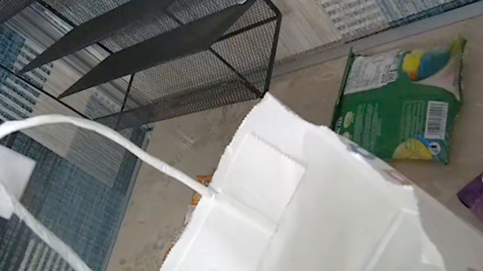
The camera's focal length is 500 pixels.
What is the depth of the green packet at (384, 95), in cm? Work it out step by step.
Actual size ~ 13.2 cm
Edges: (341, 93), (461, 101)
Size in the image = sqrt((461 - 341)**2 + (101 - 93)**2) = 120 px
Distance from the camera = focal length * actual size / size in the image = 500 * 13.2 / 120 = 55.0 cm
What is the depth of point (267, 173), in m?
0.283
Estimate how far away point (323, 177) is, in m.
0.275
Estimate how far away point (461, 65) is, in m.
0.516
